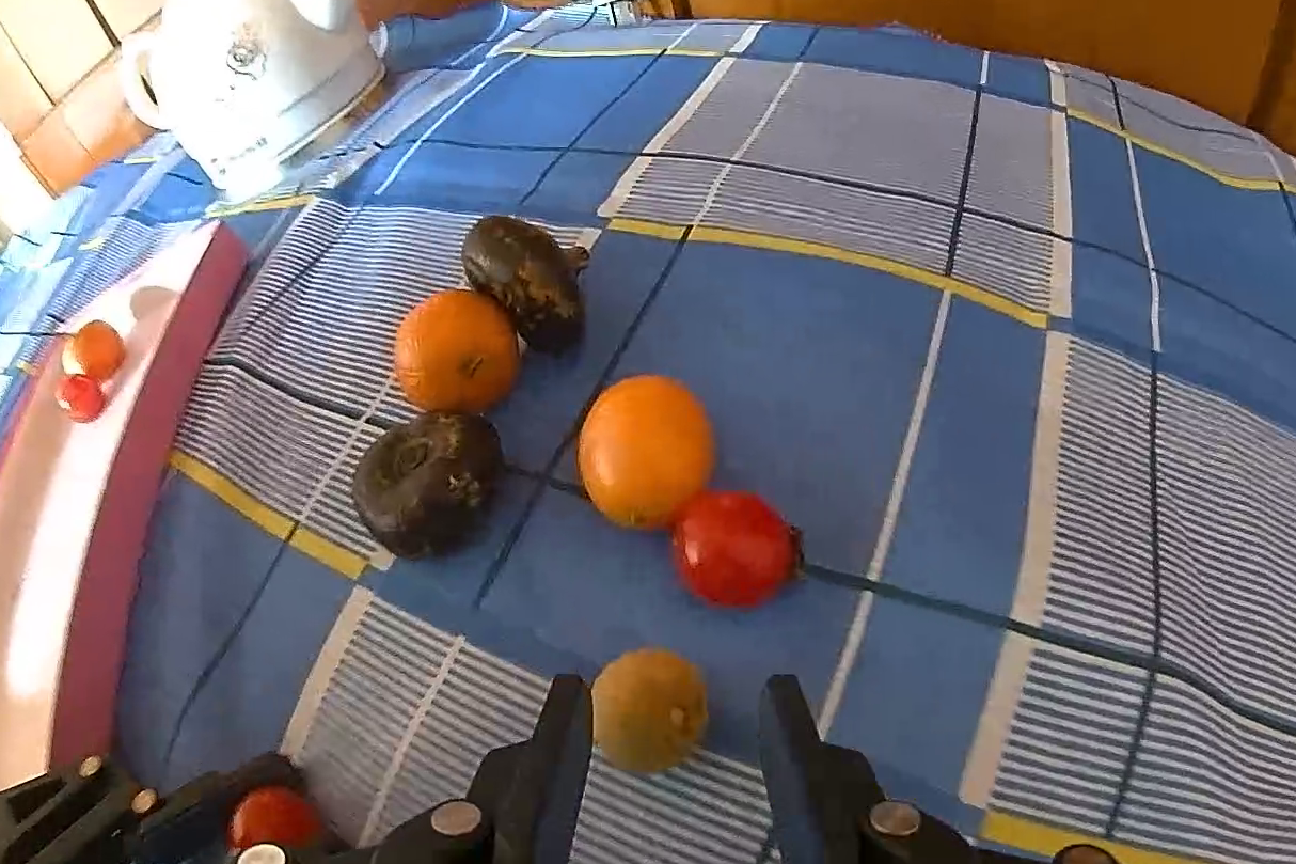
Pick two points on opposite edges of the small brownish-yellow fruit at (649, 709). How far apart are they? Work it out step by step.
Actual size ≈ 2.8 cm
Edges: (647, 647), (653, 773)
Size in pixels = √((653 - 647)² + (773 - 647)²) = 126 px
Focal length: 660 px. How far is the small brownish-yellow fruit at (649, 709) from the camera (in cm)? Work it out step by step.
Distance = focal length · actual size / size in pixels = 660 · 2.8 / 126 = 14.7 cm
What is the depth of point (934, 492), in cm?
16.4
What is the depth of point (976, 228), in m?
0.205
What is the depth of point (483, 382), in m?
0.185
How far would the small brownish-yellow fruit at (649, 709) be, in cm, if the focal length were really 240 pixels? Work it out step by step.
Distance = focal length · actual size / size in pixels = 240 · 2.8 / 126 = 5.3 cm
